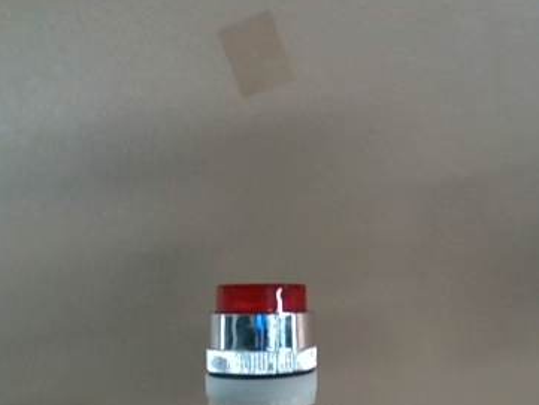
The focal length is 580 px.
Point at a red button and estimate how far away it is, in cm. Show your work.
Position in the image: (235, 298)
Edges: (217, 298), (305, 298)
Size in the image = 305 - 217 = 88 px
Physical size: about 2.3 cm
Depth = focal length * physical size / size in the image = 580 * 2.3 / 88 = 15.2 cm
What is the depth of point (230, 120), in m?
0.253
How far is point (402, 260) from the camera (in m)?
0.265
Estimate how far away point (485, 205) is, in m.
0.254
